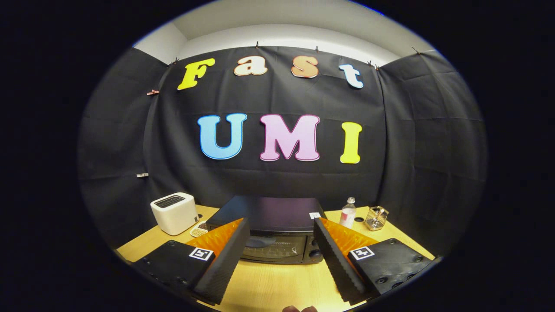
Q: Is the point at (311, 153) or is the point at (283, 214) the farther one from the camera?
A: the point at (311, 153)
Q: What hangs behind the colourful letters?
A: A black curtain
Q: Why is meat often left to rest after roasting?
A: Resting helps the meat keep its juices when it is cut.
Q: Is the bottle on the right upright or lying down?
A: Upright
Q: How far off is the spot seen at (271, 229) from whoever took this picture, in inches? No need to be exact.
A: 12 in
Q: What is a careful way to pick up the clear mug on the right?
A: Gently, by its handle
